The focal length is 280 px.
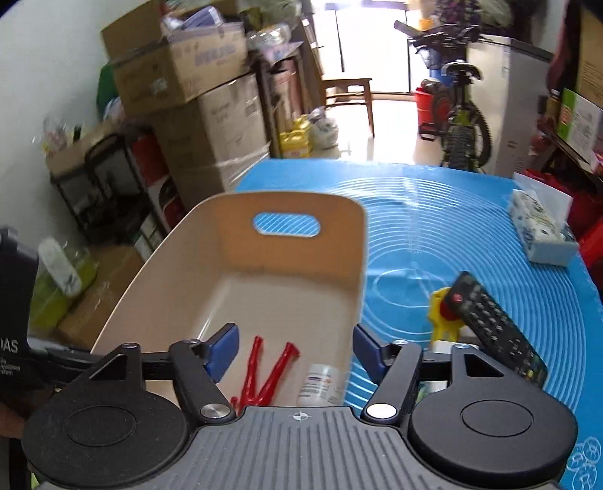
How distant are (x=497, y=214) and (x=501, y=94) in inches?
43.94

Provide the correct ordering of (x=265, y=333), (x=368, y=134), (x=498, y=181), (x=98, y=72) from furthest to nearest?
(x=368, y=134), (x=98, y=72), (x=498, y=181), (x=265, y=333)

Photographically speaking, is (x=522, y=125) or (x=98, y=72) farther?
(x=522, y=125)

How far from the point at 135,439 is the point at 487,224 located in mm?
497

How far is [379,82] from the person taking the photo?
2.468 m

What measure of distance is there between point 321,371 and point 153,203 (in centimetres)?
101.0

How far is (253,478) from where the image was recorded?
39 millimetres

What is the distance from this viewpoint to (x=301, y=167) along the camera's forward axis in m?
0.581

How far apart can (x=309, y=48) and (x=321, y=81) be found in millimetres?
255

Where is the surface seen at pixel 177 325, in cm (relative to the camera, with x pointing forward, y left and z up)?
(28.8, 13.6, -6.5)

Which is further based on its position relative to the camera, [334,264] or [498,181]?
[498,181]

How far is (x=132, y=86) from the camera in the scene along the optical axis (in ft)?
2.043

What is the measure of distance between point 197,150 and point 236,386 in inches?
32.92

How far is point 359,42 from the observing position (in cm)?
215.5

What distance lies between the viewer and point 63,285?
62.5 cm

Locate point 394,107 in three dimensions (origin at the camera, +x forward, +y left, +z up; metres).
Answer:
(2.269, -0.892, 1.505)

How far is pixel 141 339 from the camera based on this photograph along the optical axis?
23.6cm

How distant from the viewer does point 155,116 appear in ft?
2.584

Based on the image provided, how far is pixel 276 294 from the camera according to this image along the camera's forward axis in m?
0.347

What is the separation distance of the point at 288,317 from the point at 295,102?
5.506 feet

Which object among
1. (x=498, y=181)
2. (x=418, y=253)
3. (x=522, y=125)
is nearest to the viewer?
(x=418, y=253)

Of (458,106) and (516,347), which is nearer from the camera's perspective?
(516,347)

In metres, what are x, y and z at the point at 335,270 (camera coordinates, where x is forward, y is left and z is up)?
(0.336, -0.043, -0.005)
